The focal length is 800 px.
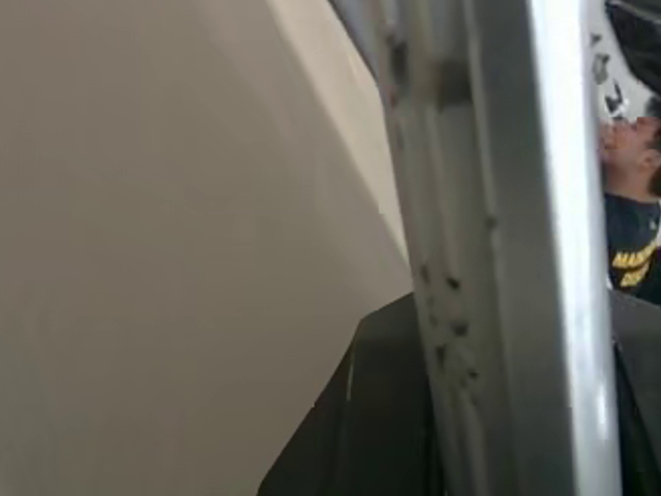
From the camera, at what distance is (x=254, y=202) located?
0.568 feet

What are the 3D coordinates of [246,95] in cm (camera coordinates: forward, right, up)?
(19.2, -1.9, 3.6)

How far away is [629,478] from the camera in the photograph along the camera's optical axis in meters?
0.06

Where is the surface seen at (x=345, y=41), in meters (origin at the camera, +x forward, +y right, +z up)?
(0.293, 0.006, 0.076)

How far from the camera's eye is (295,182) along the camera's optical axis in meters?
0.19

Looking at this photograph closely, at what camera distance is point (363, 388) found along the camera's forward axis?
7.0 cm

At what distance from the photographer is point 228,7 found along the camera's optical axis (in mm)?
203

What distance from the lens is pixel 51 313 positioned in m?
0.12

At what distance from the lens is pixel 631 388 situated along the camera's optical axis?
0.06m

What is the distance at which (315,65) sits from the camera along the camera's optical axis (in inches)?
9.47

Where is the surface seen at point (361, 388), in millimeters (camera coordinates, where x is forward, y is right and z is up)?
(70, 3, -12)

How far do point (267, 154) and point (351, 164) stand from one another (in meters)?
0.05

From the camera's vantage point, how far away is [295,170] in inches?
7.73
